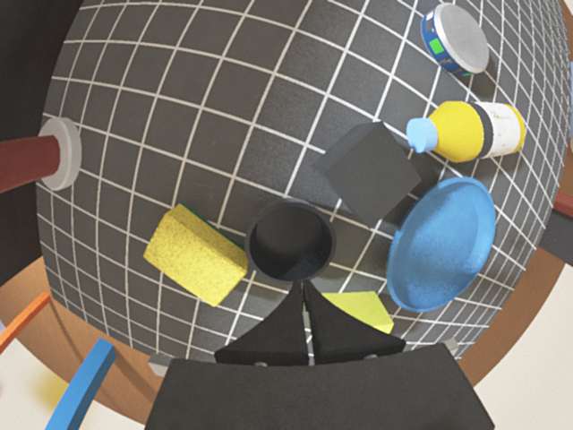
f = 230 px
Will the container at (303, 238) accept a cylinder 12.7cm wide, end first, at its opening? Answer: No
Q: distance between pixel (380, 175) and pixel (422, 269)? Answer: About 16.5cm
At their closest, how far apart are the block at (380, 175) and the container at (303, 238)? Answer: About 1.9cm
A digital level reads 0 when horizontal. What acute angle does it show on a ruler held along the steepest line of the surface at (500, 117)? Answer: About 27°
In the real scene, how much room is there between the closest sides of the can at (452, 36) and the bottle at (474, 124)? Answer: About 3.3cm
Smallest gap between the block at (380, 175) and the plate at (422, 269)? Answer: About 3.5cm
